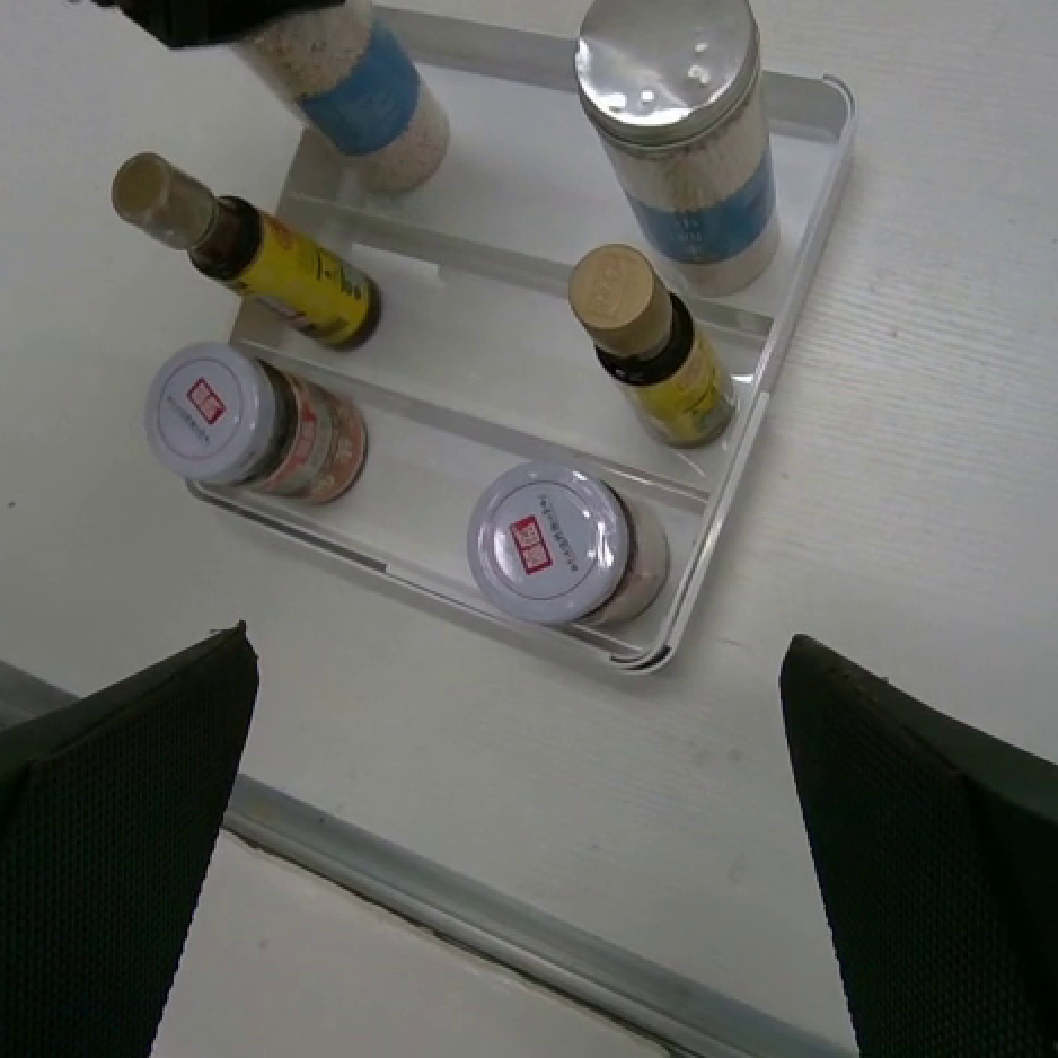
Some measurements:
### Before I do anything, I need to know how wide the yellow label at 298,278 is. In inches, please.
1.4 inches

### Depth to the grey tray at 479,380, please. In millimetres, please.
449 millimetres

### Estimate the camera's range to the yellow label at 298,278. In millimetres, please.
403 millimetres

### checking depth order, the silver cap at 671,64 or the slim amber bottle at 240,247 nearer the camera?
the silver cap

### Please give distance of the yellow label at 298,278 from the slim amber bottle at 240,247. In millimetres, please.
38 millimetres

